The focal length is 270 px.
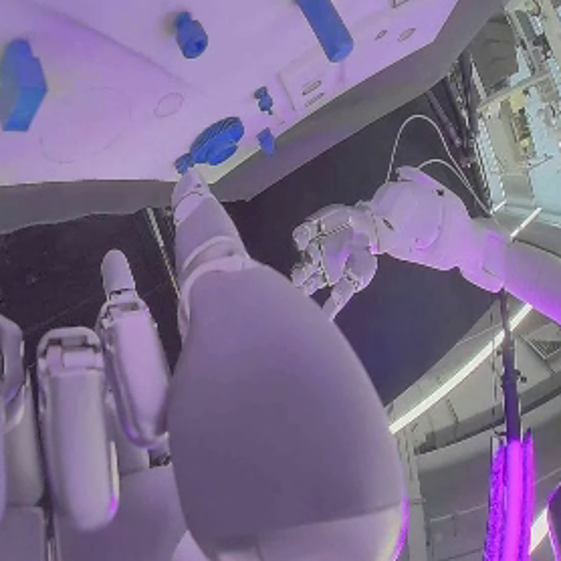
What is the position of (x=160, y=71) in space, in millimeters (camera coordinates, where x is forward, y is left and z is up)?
(138, 66, 105)

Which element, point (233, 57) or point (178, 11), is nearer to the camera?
point (178, 11)

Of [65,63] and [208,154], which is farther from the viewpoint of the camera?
[208,154]

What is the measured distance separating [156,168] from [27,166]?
154 mm

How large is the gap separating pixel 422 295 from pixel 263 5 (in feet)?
4.691

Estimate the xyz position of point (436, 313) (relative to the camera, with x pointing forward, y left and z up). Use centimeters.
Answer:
(139.7, -85.5, -12.7)

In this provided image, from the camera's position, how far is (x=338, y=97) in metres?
0.378

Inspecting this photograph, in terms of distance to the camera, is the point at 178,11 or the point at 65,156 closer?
the point at 178,11

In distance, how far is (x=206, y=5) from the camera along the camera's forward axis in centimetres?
10.1

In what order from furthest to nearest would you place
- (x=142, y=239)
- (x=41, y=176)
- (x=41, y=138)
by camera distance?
(x=142, y=239) → (x=41, y=176) → (x=41, y=138)

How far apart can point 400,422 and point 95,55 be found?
2.767 meters

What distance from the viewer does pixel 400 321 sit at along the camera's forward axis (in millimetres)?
1332

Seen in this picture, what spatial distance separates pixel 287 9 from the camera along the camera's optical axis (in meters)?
0.134

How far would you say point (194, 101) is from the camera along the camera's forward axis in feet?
0.635

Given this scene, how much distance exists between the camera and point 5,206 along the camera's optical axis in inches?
5.07

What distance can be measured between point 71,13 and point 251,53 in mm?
123

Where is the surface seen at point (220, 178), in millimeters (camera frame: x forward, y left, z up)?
(454, 98, 143)

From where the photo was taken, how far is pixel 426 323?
4.551 ft

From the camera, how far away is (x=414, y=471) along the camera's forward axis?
222.9 cm

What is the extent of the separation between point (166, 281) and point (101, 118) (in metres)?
0.775

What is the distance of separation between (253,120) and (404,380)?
1455 millimetres

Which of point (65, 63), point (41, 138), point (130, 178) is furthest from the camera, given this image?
point (130, 178)

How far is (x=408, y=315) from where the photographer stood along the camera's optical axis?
52.74 inches
